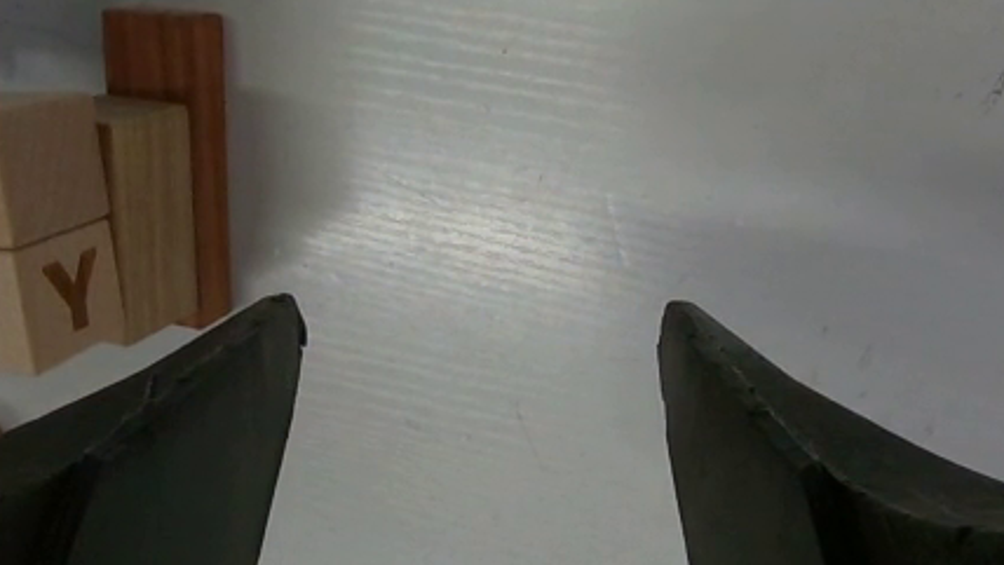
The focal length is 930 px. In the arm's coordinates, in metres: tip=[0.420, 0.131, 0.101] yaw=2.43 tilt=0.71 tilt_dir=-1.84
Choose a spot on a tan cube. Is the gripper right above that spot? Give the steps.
Tan cube: at (3, 172)
Spot straight below the gripper: (612, 203)
Error right in the image ~ -0.113 m
Error up in the image ~ 0.015 m
Image right, in the arm's axes = (cos(yaw), sin(yaw)) = (cos(2.43), sin(2.43)) = (-0.757, 0.653)
Image up, in the arm's axes = (-sin(yaw), cos(yaw)) = (-0.653, -0.757)
Move = error right * image right + error up * image up = -0.113 * (-0.757, 0.653) + 0.015 * (-0.653, -0.757) = (0.076, -0.085) m
New position = tip + move = (0.420, 0.131) + (0.076, -0.085) = (0.496, 0.046) m
Distance to move = sqrt(0.076**2 + (-0.085)**2) = 0.114 m
Lined up (within 0.02 m)? 0.114 >= 0.02, so no
